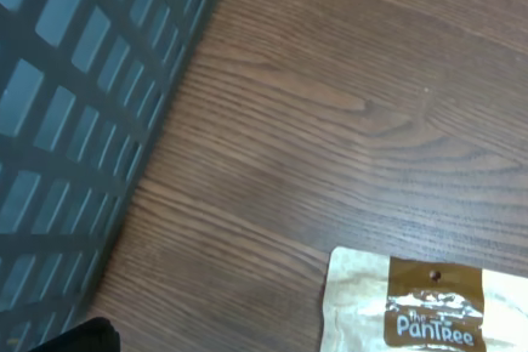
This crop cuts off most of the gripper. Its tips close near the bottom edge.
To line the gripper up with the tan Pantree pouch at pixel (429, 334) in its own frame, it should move 7.6 centimetres right and 13.1 centimetres down.
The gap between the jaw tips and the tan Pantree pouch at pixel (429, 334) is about 20.3 centimetres.
